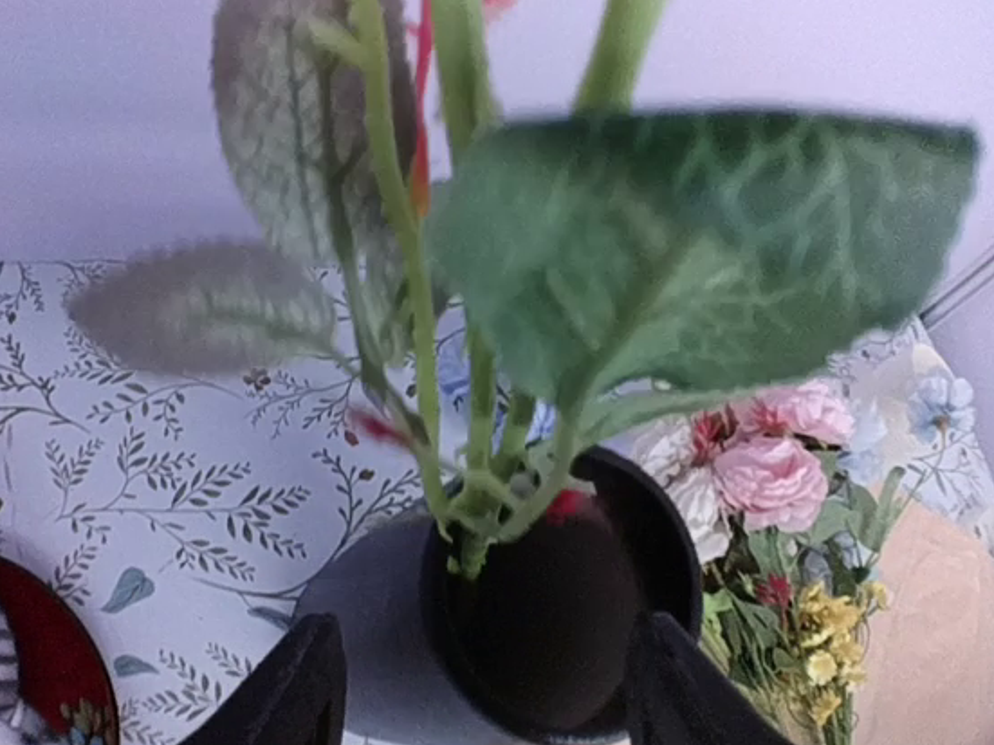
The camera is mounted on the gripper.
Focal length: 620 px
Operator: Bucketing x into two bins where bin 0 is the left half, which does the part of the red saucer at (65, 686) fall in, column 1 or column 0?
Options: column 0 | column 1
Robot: column 0
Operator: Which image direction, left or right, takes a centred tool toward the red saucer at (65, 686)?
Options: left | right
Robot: left
